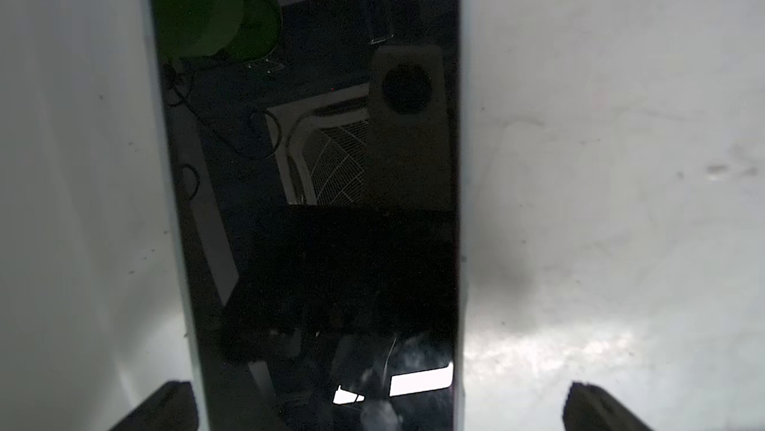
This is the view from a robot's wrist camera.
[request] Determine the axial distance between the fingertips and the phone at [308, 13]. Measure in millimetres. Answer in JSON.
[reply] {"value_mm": 39}
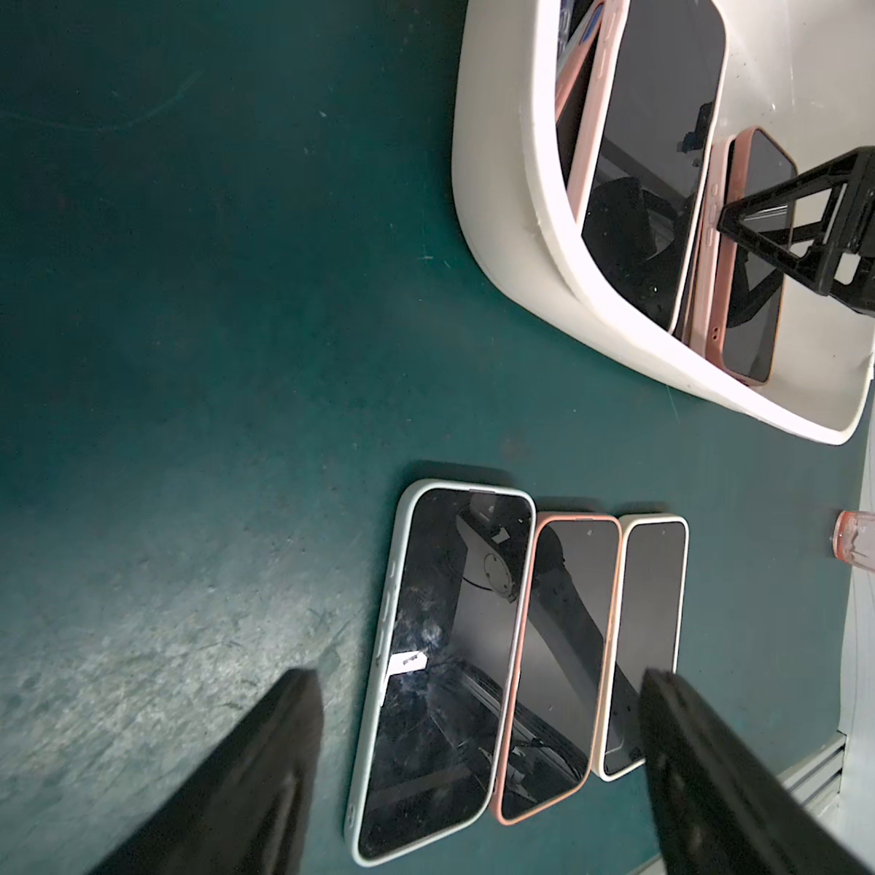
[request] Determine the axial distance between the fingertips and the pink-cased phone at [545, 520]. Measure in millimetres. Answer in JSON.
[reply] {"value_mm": 139}
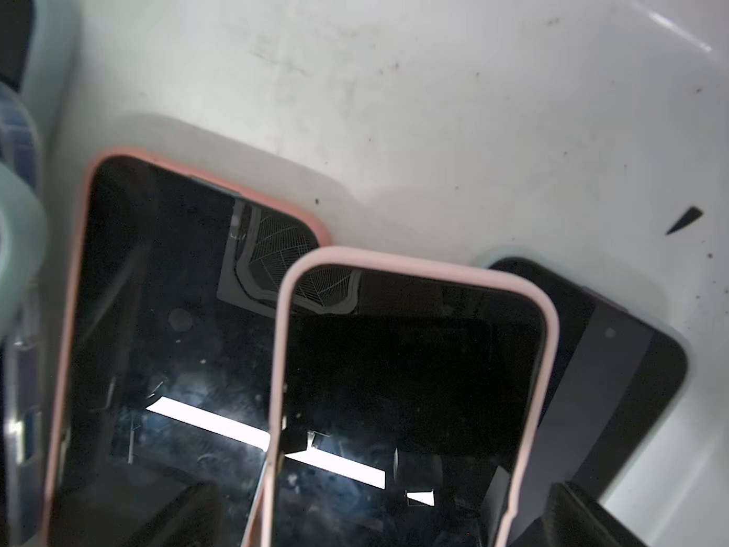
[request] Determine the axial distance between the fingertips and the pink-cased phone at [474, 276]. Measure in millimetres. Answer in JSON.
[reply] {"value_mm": 29}
